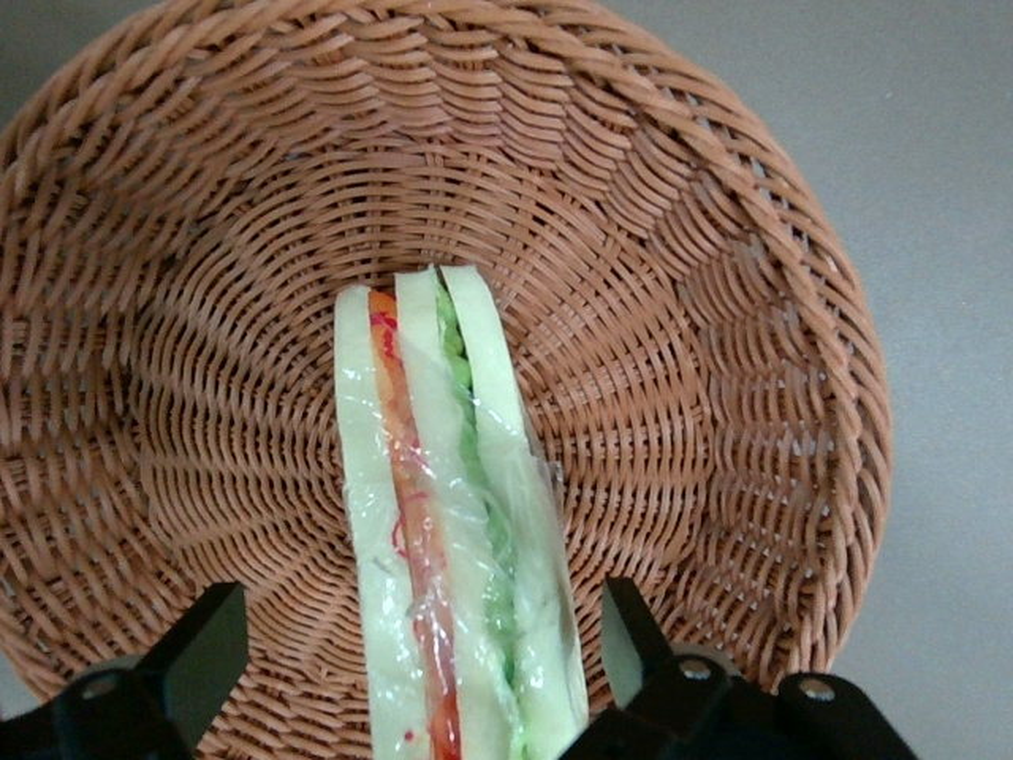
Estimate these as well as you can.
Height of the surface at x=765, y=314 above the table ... 4.3 cm
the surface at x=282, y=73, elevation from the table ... 4.1 cm
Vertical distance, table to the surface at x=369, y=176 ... 1.5 cm
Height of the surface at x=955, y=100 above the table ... 0.0 cm
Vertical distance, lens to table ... 22.5 cm
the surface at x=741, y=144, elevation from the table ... 5.6 cm
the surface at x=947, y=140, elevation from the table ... 0.0 cm
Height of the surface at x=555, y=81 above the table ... 4.6 cm
